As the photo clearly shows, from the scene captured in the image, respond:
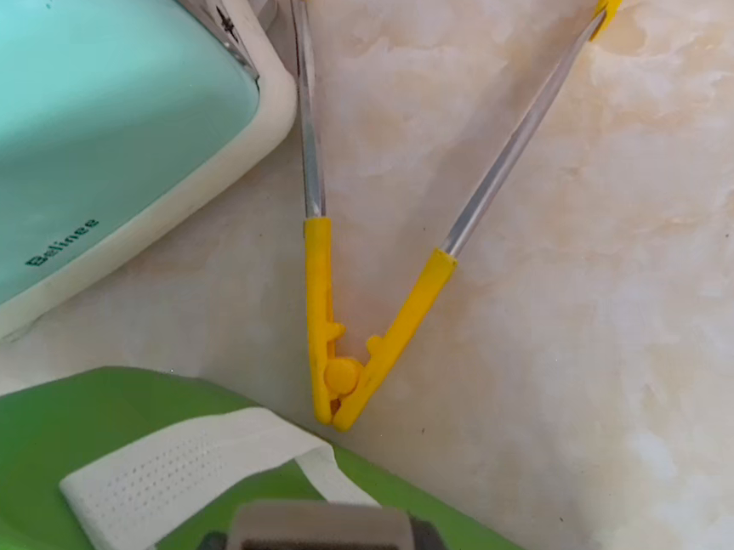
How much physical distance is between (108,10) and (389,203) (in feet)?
0.594

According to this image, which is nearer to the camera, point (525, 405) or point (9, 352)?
point (525, 405)

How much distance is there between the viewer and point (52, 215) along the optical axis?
0.263 meters

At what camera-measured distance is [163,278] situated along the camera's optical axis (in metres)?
0.344

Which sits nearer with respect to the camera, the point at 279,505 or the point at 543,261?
the point at 279,505

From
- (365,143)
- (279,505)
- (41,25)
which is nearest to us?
(279,505)

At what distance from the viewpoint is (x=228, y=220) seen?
0.342m

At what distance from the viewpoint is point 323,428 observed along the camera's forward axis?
321mm

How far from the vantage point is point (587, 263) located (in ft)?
1.024

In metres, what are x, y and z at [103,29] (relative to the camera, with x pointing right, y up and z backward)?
(-0.094, 0.081, -0.191)

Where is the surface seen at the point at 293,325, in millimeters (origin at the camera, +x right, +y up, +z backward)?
(-44, -26, -331)

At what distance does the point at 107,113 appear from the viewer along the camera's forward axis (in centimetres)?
22.5

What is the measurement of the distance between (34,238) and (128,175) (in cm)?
5.6

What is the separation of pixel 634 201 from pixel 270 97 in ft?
0.657

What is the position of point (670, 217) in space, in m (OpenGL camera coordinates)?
(0.156, 0.029, -0.309)

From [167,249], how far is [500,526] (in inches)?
9.35

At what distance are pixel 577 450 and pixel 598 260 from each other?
0.300 feet

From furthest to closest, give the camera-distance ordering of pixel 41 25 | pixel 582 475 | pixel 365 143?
pixel 365 143
pixel 582 475
pixel 41 25

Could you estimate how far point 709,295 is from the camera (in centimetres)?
30.3

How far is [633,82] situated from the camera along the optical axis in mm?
317

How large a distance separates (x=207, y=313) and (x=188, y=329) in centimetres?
1.5

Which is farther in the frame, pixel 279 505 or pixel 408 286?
pixel 408 286

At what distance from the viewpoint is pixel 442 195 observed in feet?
1.069
